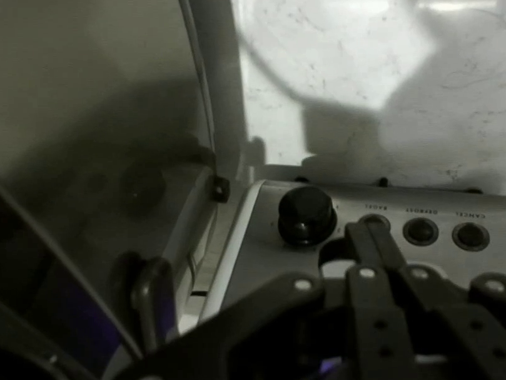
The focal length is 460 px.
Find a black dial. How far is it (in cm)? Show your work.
Location: (306, 220)
Edge pixels: (307, 186), (307, 245)
Span in the image = 245 - 186 = 59 px
Physical span ≈ 3.0 cm
Depth = focal length × physical span / span in the image = 460 × 3.0 / 59 = 23.4 cm
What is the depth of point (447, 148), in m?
0.24
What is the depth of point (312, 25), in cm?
20.0
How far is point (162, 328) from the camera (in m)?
0.17
